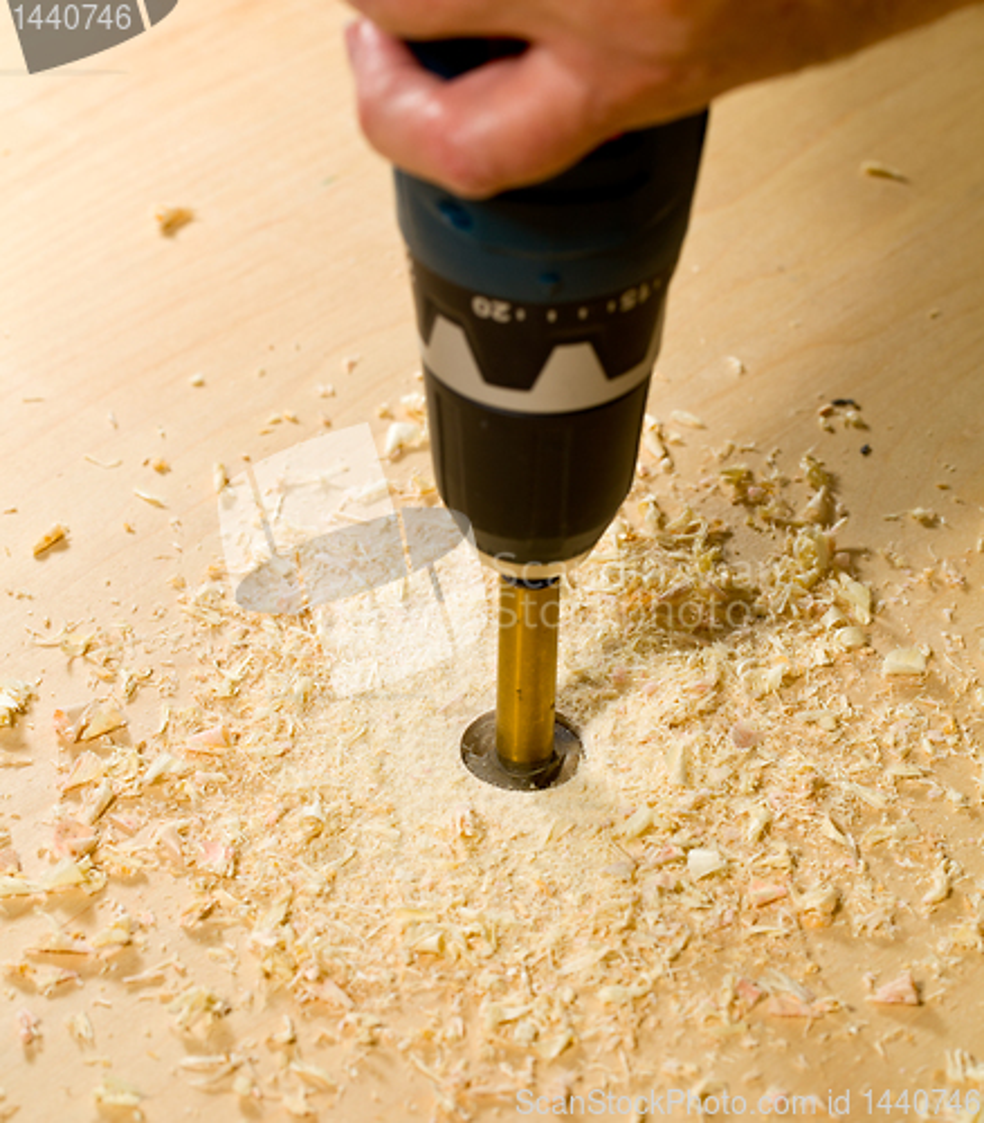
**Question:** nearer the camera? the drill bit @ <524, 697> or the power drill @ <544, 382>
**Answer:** power drill

